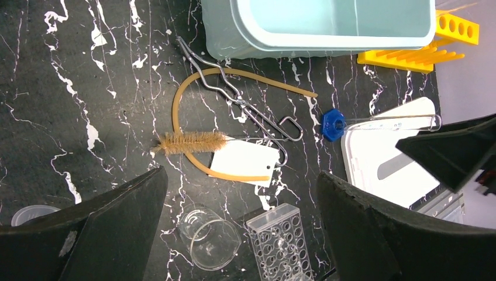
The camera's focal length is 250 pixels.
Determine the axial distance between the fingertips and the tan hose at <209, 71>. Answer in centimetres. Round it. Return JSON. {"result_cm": 20}
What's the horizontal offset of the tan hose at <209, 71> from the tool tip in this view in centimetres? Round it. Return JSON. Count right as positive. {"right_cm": -4}
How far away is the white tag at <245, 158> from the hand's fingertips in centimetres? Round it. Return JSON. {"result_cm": 21}
